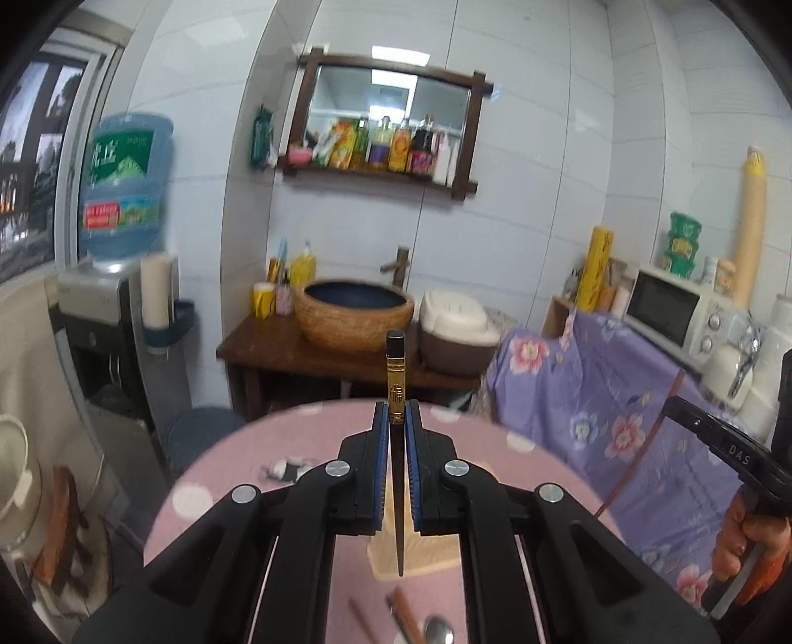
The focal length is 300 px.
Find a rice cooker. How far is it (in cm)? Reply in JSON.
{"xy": [457, 330], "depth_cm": 78.3}
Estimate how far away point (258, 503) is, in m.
0.065
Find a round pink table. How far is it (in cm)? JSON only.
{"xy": [222, 475], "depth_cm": 40.3}
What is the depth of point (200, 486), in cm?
36.6
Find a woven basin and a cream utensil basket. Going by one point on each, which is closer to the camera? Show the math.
Woven basin: pixel (353, 315), depth ≈ 80.1 cm
Cream utensil basket: pixel (420, 557), depth ≈ 29.1 cm
Depths: 29.1 < 80.1
Answer: cream utensil basket
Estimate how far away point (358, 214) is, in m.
1.103
